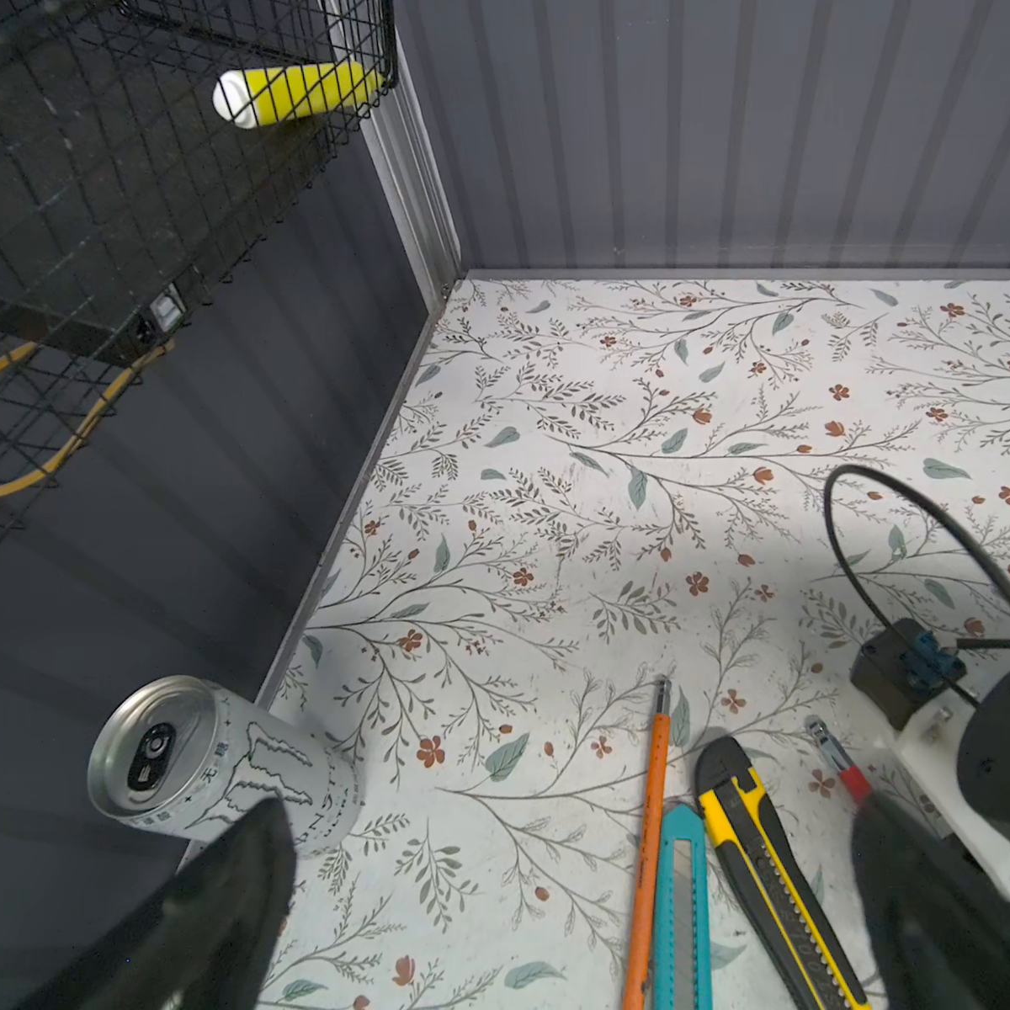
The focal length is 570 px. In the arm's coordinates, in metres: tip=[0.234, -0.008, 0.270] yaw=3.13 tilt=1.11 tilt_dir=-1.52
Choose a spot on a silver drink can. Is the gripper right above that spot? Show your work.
Silver drink can: at (225, 768)
Where the gripper would land: (632, 916)
Gap right in the picture ≈ -0.163 m
Gap up in the picture ≈ 0.046 m
Picture right, in the arm's axes = (cos(yaw), sin(yaw)) = (cos(3.13), sin(3.13)) = (-1.000, 0.012)
Picture up, in the arm's axes = (-sin(yaw), cos(yaw)) = (-0.012, -1.000)
Move = gap right × picture right + gap up × picture up = -0.163 × (-1.000, 0.012) + 0.046 × (-0.012, -1.000) = (0.162, -0.048) m
Target = tip + move = (0.234, -0.008) + (0.162, -0.048) = (0.396, -0.056) m
Length of the move = √(0.162² + (-0.048)²) = 0.169 m
Lined up (within 0.02 m)? 0.169 ≥ 0.02, so no
